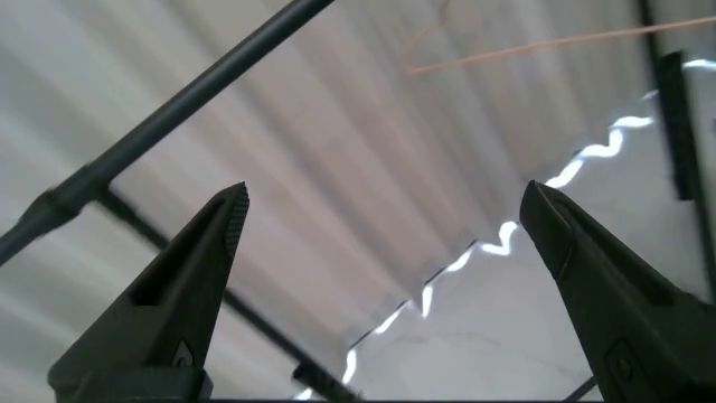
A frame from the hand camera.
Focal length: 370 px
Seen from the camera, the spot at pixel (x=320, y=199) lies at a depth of 47.6 in.
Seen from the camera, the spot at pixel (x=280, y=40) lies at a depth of 20.0 in.
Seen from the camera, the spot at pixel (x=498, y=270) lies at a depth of 54.0 in.
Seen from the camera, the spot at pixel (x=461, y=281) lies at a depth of 56.5 in.
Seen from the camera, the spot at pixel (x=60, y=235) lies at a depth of 37.8 in.
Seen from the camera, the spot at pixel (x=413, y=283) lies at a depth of 57.1 in.
